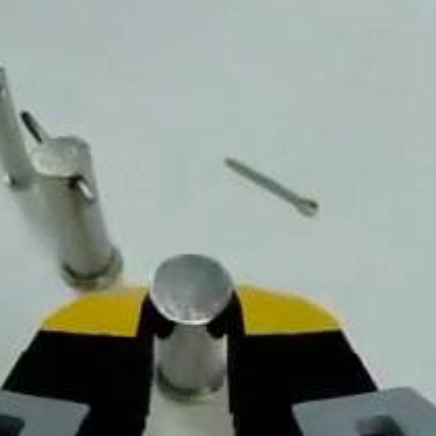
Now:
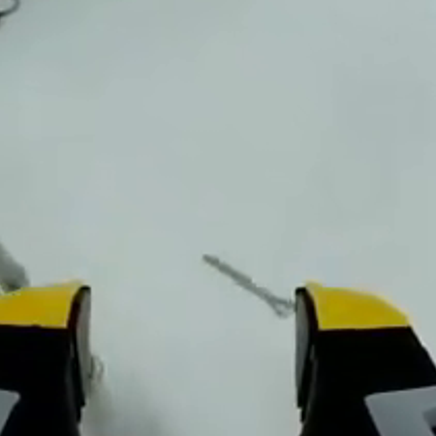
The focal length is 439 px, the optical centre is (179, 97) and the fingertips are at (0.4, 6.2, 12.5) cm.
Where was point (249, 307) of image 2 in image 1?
[273, 204]
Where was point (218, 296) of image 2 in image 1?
[240, 194]
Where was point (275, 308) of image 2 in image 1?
[300, 208]
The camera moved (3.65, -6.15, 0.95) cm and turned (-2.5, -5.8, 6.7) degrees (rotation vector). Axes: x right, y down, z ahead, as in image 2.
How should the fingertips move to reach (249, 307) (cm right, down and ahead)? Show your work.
Same point in image 1: (273, 204)
Lens distortion: too large to triangulate
Depth by eye ≈ 18.5 cm
Right of the camera ≈ 3.3 cm
Down from the camera ≈ 9.7 cm
From the fingertips = (right, down, depth) - fingertips = (3.3, 9.7, 18.5) - (0.4, 6.2, 12.5) = (2.9, 3.5, 6.0) cm
If I closed now, would that point be between the fingertips? no
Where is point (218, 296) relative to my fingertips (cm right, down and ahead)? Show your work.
Same point in image 1: (240, 194)
Lens distortion: too large to triangulate
Depth by eye ≈ 19.2 cm
Right of the camera ≈ 1.8 cm
Down from the camera ≈ 9.4 cm
From the fingertips = (right, down, depth) - fingertips = (1.8, 9.4, 19.2) - (0.4, 6.2, 12.5) = (1.4, 3.2, 6.7) cm
If I closed now, would that point be between the fingertips? no
